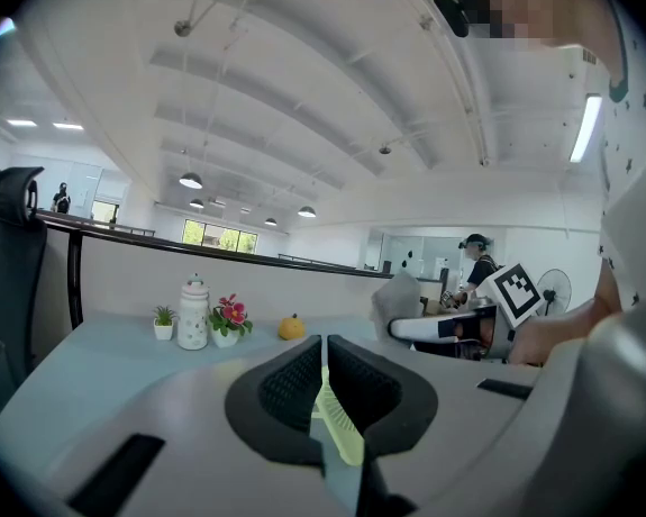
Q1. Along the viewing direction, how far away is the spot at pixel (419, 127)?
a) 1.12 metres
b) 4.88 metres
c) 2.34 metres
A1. c) 2.34 metres

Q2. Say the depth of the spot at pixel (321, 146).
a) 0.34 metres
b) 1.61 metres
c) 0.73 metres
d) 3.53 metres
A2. d) 3.53 metres

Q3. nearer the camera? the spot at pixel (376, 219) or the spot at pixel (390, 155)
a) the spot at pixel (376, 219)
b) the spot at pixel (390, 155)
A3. b) the spot at pixel (390, 155)

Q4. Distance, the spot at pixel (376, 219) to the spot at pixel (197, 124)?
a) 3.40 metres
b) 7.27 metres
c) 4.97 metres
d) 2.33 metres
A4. c) 4.97 metres

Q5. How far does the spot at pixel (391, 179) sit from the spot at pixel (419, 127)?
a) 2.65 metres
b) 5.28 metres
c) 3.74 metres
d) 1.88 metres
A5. d) 1.88 metres

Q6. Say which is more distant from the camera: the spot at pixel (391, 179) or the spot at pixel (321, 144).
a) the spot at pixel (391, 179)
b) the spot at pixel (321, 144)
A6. a) the spot at pixel (391, 179)

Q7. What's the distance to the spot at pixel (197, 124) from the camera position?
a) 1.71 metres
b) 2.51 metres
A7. b) 2.51 metres

